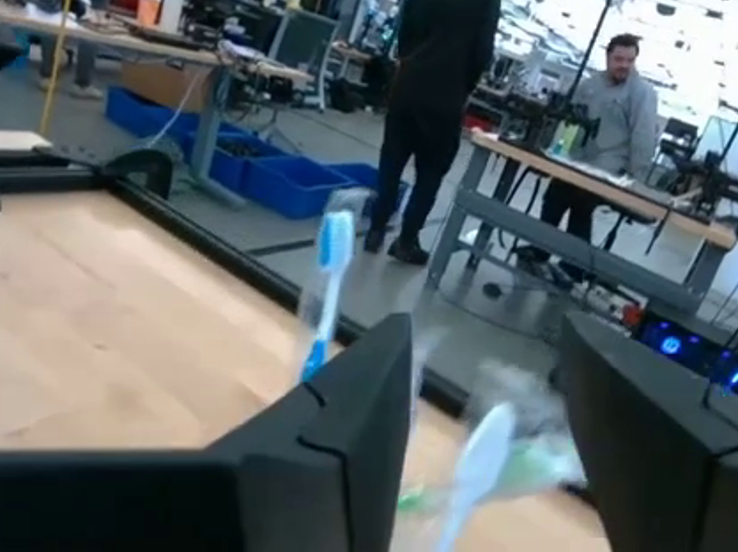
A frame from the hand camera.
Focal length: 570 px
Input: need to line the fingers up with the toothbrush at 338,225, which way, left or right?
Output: The toothbrush at 338,225 lies to the gripper's left.
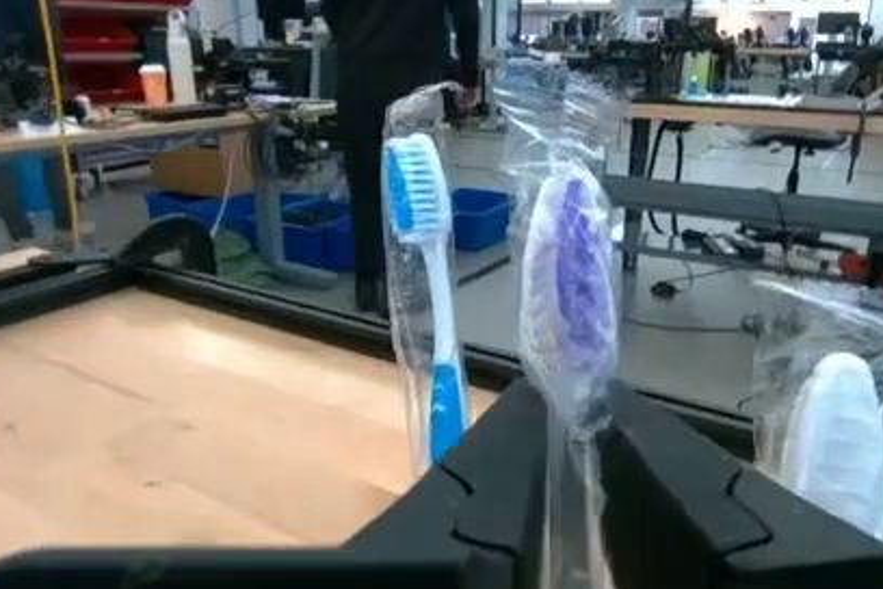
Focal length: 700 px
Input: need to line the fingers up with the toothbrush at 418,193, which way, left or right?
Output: The toothbrush at 418,193 lies to the gripper's left.
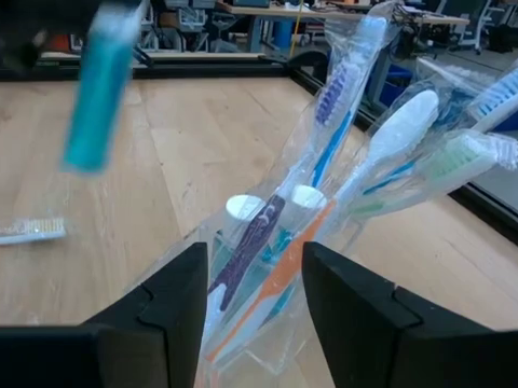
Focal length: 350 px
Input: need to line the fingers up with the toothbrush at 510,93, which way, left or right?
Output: The toothbrush at 510,93 lies to the gripper's right.
